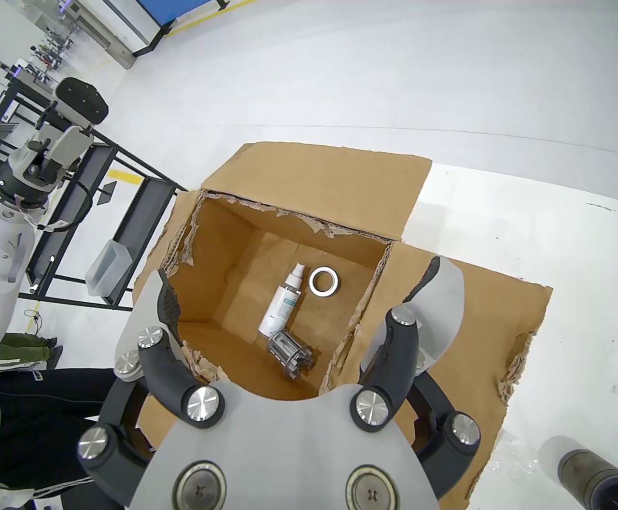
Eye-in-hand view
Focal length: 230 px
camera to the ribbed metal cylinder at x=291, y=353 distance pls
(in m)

0.346m from the camera.

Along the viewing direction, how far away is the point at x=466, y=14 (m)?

Close to 1.165m.

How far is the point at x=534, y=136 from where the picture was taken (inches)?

34.1in or so.

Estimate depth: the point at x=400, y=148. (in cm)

Roughly 113.5cm from the viewpoint.

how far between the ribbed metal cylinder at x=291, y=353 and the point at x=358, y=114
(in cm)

Just about 140.0cm.

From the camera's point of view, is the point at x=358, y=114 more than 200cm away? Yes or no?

no

